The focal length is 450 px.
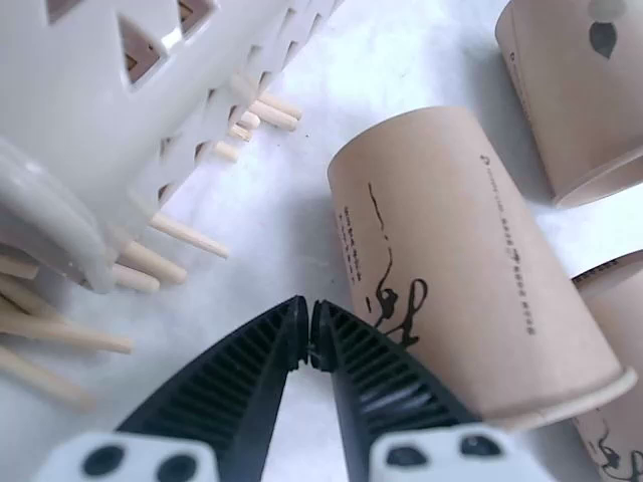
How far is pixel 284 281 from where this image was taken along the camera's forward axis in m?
0.158

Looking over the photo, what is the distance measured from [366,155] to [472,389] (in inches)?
2.77

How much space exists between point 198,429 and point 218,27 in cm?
8.7

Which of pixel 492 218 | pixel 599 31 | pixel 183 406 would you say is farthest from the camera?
pixel 599 31

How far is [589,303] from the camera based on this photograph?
144mm

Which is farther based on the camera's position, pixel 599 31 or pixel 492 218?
pixel 599 31

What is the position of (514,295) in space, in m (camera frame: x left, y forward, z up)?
(-0.044, 0.109, -0.013)

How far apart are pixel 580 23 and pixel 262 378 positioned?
0.574ft

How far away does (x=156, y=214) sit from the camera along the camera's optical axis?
0.475 ft

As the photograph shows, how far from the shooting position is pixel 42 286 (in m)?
0.134

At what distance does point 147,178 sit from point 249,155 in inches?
2.34

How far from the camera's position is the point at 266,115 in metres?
0.169

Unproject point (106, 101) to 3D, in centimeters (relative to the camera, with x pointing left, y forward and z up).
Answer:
(4.4, 8.9, 2.7)

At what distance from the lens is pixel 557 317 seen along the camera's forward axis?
0.109 meters

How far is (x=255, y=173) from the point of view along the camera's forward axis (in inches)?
6.48

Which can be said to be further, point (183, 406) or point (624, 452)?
point (624, 452)

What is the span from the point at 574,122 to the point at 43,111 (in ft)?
0.565

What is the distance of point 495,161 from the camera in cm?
13.3

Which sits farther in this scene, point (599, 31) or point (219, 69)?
point (599, 31)

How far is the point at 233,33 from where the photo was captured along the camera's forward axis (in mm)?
111

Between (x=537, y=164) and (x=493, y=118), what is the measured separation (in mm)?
29

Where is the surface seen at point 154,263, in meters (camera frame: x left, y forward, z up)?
(0.056, 0.142, -0.007)

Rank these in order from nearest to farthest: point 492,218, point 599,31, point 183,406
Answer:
1. point 183,406
2. point 492,218
3. point 599,31
